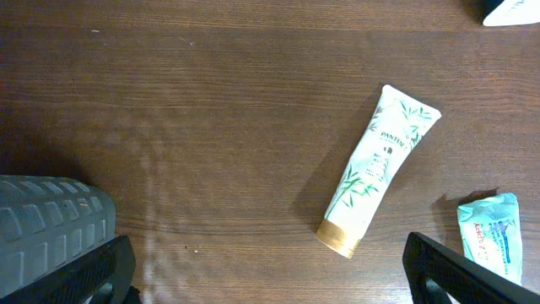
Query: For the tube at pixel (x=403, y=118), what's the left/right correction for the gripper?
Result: Right: 16.3 centimetres.
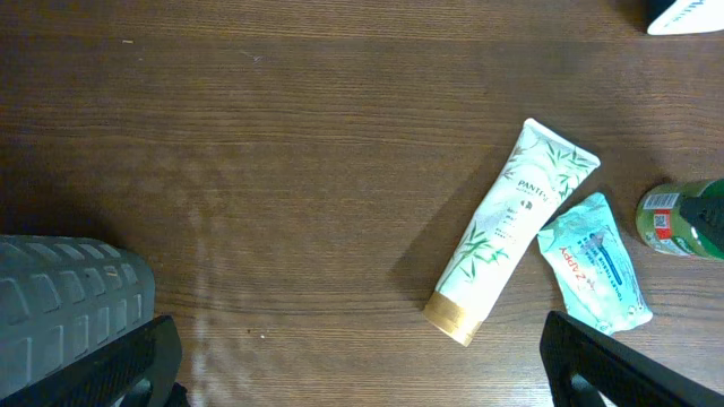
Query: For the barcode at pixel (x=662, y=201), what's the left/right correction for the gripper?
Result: Right: 26.2 centimetres.
